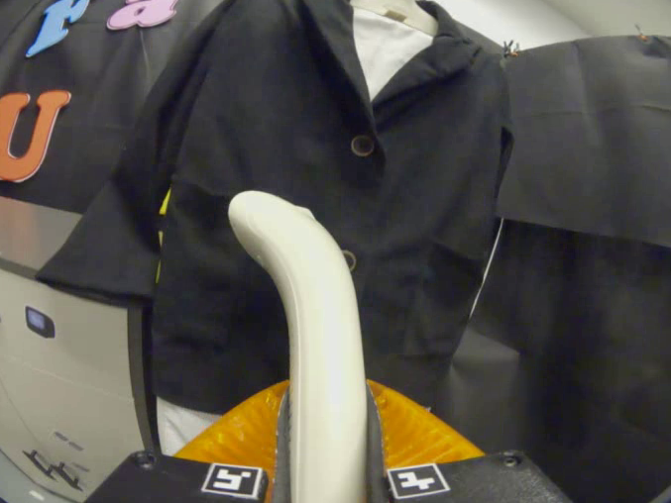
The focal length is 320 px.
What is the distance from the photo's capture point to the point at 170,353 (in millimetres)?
234

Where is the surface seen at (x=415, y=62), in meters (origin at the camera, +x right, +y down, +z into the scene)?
(0.088, -0.237, 0.281)

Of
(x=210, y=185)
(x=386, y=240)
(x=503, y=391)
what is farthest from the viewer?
(x=503, y=391)

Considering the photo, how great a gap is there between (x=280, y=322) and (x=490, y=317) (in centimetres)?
82.4

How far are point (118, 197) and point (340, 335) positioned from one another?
29.0 centimetres

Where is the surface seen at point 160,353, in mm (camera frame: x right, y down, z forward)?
(-151, 101, 231)

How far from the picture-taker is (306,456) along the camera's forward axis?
8.0 cm

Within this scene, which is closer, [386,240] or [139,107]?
[386,240]

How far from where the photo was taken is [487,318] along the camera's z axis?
891mm

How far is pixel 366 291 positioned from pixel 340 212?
0.293ft

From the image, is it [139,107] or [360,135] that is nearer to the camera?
[360,135]

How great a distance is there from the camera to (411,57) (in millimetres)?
284

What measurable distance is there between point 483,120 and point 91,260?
453 mm

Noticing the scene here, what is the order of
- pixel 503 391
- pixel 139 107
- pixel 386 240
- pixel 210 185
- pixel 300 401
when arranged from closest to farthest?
pixel 300 401 → pixel 210 185 → pixel 386 240 → pixel 139 107 → pixel 503 391

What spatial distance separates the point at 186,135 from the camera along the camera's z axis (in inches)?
9.49

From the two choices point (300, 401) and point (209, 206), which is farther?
point (209, 206)

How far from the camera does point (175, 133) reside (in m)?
0.257

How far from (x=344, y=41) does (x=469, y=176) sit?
216mm

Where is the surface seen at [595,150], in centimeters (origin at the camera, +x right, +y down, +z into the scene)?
(61.4, -27.6, 52.3)

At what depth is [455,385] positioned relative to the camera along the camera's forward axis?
2.946 feet

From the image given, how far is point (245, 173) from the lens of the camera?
0.253 metres

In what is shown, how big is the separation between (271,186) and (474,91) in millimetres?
282

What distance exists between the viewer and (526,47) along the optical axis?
0.739 meters
